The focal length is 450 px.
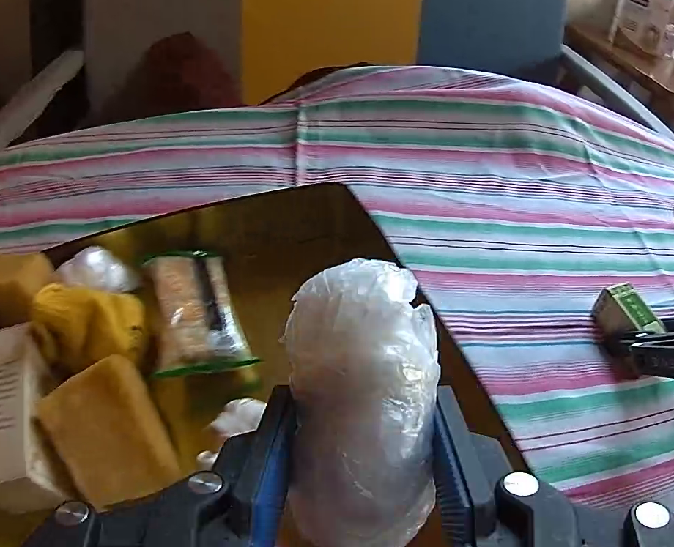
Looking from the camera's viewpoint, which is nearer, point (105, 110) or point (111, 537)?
point (111, 537)

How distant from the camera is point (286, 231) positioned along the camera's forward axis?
33.6cm

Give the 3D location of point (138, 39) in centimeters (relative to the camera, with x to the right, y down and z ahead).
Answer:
(-44.0, -51.2, 82.4)

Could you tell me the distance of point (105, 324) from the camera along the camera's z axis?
0.222m

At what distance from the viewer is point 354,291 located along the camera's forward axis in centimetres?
11.4

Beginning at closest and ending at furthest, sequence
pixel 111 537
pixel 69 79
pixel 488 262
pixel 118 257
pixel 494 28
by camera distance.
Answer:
pixel 111 537 → pixel 118 257 → pixel 488 262 → pixel 69 79 → pixel 494 28

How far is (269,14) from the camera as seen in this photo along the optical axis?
2.713ft

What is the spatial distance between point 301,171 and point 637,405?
1.172ft

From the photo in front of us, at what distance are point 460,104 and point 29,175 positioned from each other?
0.507 m

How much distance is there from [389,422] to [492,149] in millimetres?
438

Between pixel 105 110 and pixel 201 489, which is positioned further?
pixel 105 110

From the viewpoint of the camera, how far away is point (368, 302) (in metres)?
0.112

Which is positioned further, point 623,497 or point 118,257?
point 118,257

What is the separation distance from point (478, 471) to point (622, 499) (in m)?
0.219

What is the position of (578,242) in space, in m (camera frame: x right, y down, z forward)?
(0.229, -0.030, 0.385)

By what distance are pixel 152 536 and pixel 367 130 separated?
461 mm

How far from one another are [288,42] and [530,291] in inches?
30.60

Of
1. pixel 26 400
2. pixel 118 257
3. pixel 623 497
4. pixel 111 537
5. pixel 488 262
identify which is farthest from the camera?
pixel 488 262

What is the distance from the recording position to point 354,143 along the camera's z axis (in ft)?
1.520

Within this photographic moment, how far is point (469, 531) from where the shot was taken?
0.068 meters

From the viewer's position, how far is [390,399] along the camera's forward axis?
0.103 m

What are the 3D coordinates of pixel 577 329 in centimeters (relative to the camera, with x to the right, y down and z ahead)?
(18.5, 4.3, 31.0)

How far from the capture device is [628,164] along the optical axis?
0.500 meters
